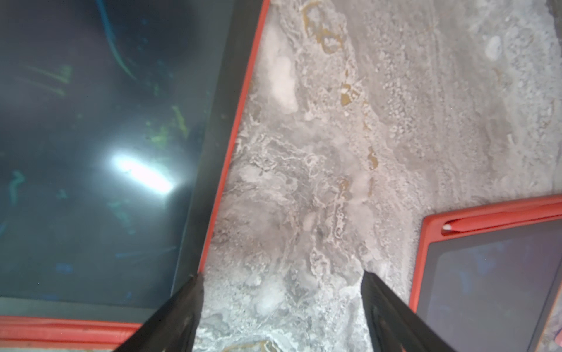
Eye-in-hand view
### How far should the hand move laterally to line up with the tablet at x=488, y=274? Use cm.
Right by 15 cm

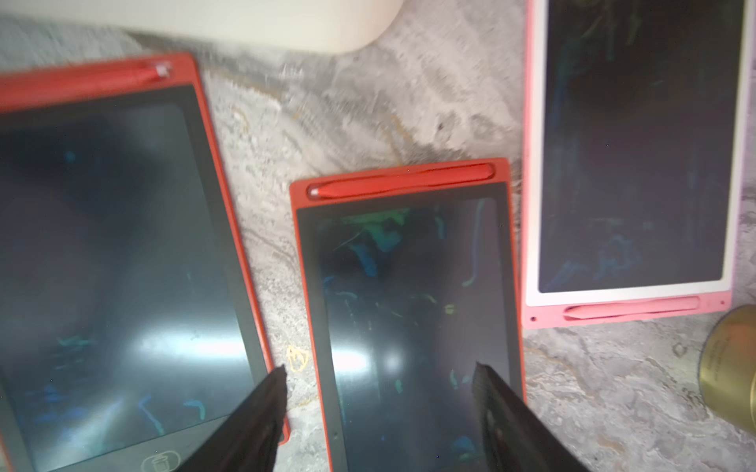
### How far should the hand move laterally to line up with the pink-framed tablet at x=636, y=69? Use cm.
Right by 18 cm

